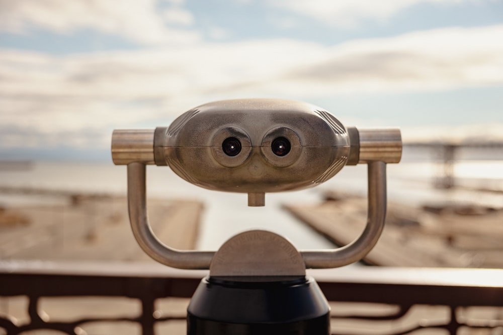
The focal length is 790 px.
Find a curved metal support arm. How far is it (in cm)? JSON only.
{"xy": [368, 230], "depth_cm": 110.0}
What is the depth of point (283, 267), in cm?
104.2
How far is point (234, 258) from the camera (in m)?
1.047
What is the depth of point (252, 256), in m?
1.045
